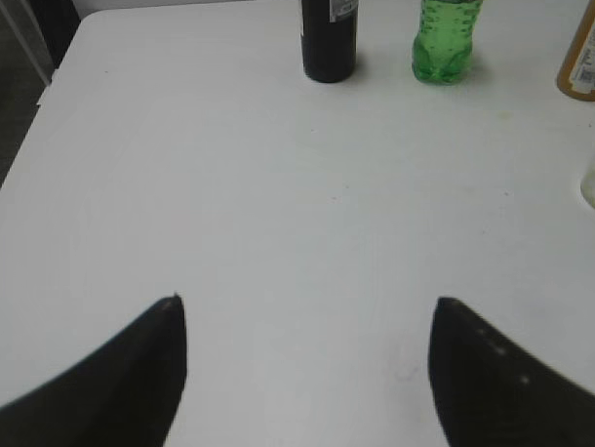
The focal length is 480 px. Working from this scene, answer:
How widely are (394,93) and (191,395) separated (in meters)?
0.363

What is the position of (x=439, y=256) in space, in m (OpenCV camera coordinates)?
(0.114, 0.026, 0.385)

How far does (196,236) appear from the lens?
415 mm

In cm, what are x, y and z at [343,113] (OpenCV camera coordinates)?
(4.9, -11.6, 50.1)

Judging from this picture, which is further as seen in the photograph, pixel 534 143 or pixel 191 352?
pixel 534 143

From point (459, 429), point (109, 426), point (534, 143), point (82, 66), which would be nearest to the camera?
point (109, 426)

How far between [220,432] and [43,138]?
36.6cm

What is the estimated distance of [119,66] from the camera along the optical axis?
581 mm

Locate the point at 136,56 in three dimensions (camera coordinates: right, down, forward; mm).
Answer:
(-201, -208, 592)

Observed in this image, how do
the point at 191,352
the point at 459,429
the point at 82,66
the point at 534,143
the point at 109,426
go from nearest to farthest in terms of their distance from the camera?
the point at 109,426 → the point at 459,429 → the point at 191,352 → the point at 534,143 → the point at 82,66

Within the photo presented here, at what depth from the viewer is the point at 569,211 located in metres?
0.402

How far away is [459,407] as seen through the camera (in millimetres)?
102

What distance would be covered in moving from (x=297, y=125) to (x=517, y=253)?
0.793ft

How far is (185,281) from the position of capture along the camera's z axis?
388 mm

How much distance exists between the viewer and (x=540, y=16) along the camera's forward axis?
1.919 feet

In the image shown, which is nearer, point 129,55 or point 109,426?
point 109,426

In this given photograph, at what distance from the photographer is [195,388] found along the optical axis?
33.5 cm

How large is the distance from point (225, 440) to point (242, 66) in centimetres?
41.1

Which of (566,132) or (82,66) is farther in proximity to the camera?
(82,66)

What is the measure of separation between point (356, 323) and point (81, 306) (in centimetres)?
21.4

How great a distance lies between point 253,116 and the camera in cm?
50.8

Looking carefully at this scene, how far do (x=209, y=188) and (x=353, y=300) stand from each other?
175 millimetres

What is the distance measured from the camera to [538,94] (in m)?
0.496
